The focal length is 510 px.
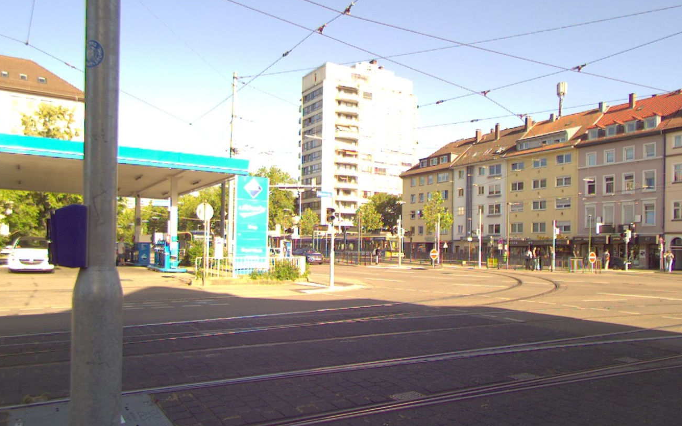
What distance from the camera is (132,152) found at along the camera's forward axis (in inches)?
845

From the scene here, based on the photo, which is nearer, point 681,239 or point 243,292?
point 243,292

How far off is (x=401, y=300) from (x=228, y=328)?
5.77 m

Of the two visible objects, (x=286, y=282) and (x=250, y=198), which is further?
(x=250, y=198)

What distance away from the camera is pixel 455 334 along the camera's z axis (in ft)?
25.7

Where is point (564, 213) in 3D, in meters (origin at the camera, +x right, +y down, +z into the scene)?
(28.04, 0.11, 65.82)

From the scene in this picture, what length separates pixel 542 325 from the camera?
9.02 metres

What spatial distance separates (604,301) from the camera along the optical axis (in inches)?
531

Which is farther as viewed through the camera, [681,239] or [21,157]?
[681,239]

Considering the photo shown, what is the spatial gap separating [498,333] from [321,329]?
2789mm

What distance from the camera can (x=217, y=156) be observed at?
2349 centimetres

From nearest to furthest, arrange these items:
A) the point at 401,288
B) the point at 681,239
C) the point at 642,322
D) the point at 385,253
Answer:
the point at 642,322 → the point at 401,288 → the point at 385,253 → the point at 681,239

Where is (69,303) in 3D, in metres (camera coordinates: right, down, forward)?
(-6.62, 2.11, 12.15)

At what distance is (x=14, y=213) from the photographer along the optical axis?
47799 mm

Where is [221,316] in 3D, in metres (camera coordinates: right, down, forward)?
(-2.23, 1.85, 9.37)

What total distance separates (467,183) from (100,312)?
243ft

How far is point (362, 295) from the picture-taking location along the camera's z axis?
1395cm

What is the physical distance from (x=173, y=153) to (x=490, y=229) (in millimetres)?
60740

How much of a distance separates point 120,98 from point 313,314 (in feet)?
27.8

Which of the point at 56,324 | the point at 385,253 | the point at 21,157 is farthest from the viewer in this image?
the point at 385,253

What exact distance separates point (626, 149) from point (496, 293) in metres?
54.0

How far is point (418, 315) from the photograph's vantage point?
990 centimetres

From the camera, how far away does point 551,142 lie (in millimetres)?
67445
